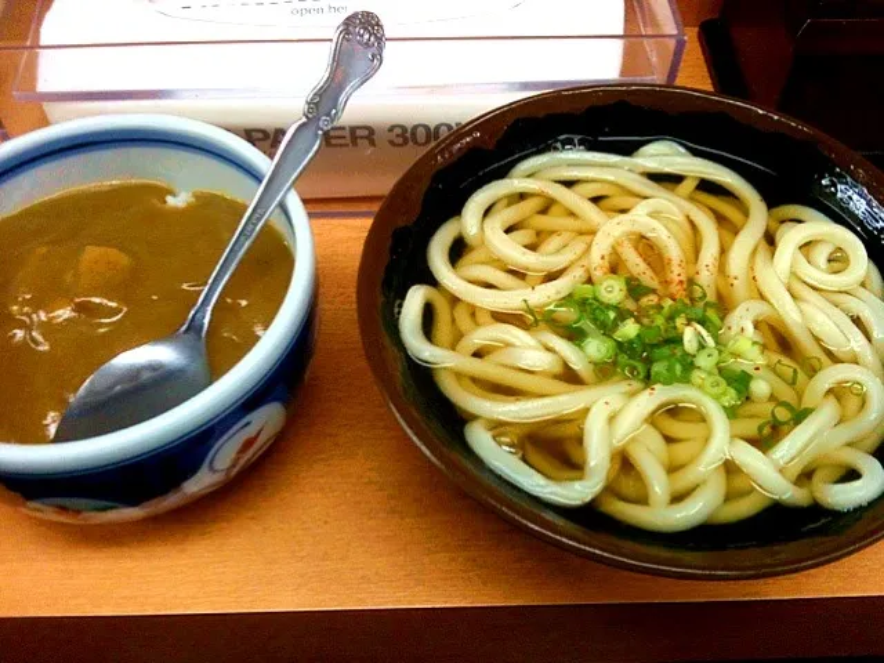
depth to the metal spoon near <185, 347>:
42 centimetres
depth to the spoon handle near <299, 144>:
45 centimetres
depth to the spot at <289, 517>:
45 centimetres
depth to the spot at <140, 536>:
44 centimetres
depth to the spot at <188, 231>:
46 centimetres
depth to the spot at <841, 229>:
48 centimetres
